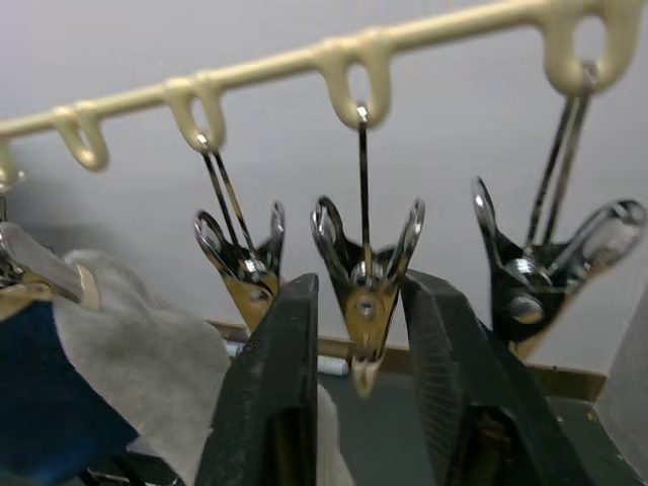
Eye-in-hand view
I'd like the distance from the camera to point <180, 348>. (in centimetres) 21.3 cm
What's the camera depth reading for point <265, 329>, in centimetres? 7.6 cm
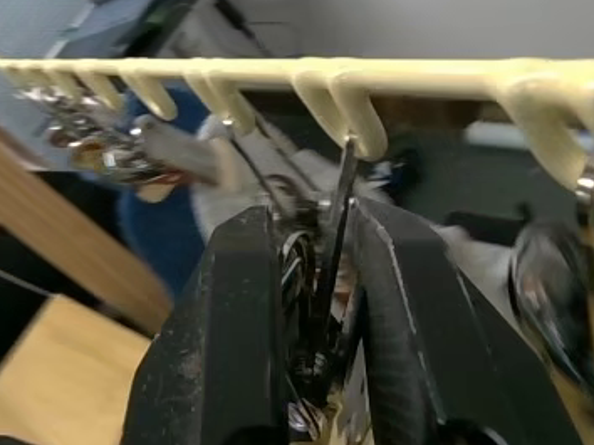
I'd like the distance from the camera to the metal clip near <333, 242>. (in centimetres) 9.8 cm
What's the camera depth reading for point <208, 261>, in centimetres? 7.9 cm
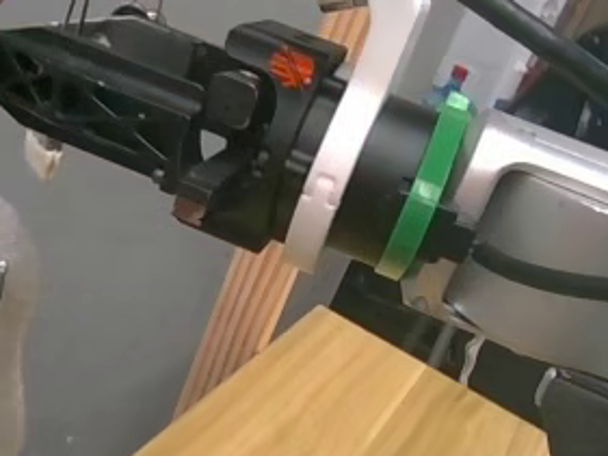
I'd like the distance from the camera to point <269, 238>. (in centimetres) 22.3 cm
What's the camera depth reading for point <416, 182>, in centimetres? 20.8 cm
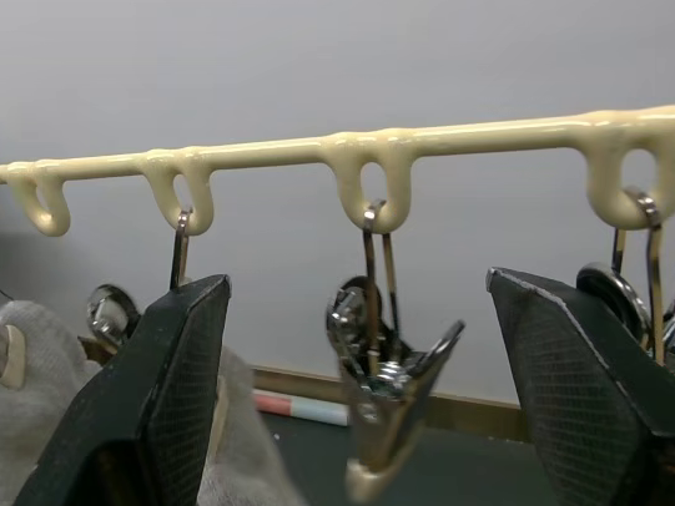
I'd like the distance from the camera to point <177, 158>. (in centimetres) 13.4 cm
What's the camera depth reading for point <176, 381>, in centimetres? 7.0 cm
